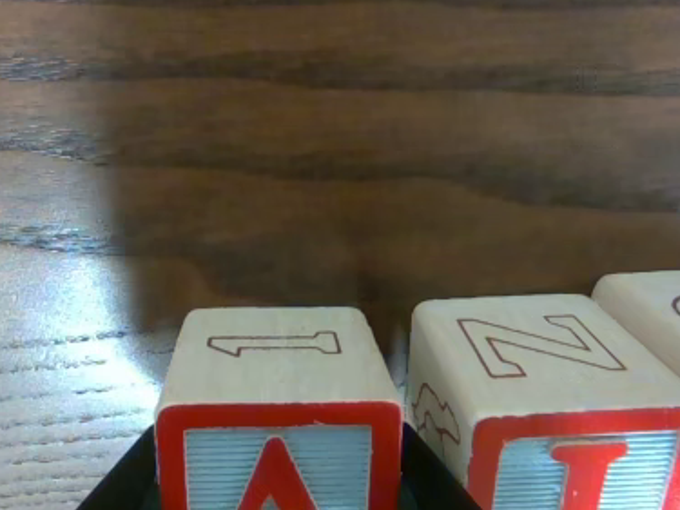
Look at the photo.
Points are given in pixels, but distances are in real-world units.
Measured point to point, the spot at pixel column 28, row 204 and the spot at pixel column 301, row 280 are 44 millimetres apart.
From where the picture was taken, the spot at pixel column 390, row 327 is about 101 millimetres away.
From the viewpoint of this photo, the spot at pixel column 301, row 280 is 96 millimetres away.
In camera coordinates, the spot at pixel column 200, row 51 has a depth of 80 millimetres.
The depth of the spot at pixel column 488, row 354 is 85 millimetres.
